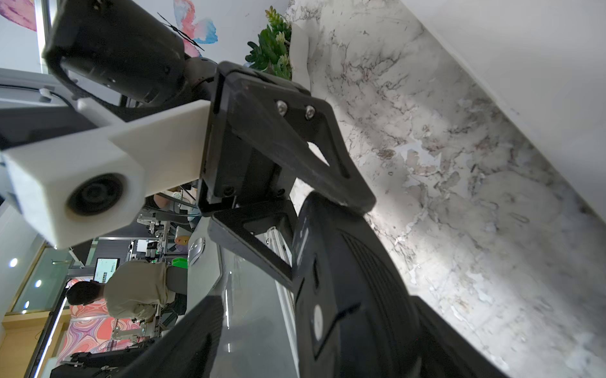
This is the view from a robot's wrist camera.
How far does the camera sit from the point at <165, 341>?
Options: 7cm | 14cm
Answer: 7cm
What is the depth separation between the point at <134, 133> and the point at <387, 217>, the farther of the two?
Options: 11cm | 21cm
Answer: 11cm
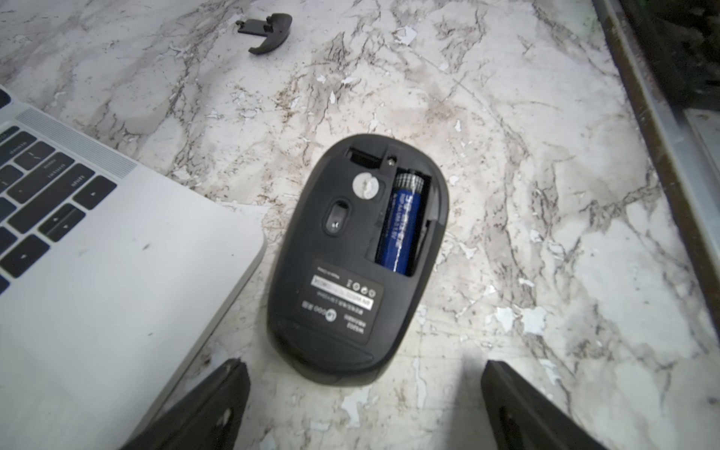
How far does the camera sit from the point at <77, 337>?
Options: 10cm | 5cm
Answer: 10cm
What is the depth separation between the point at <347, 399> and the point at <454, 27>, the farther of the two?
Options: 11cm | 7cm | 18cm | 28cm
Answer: 11cm
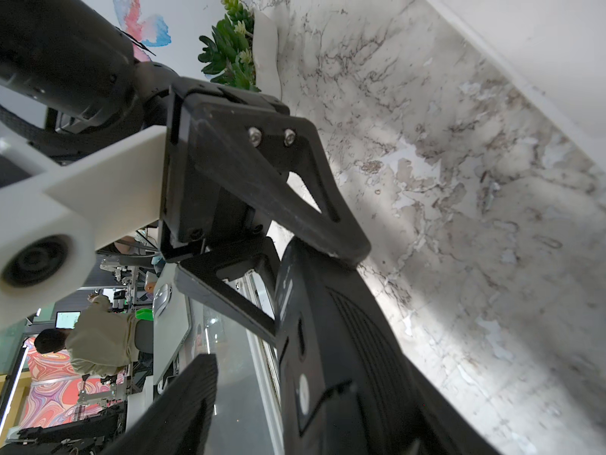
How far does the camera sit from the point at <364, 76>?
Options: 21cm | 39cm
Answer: 21cm
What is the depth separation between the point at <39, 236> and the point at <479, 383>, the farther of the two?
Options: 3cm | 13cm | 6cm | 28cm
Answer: 6cm
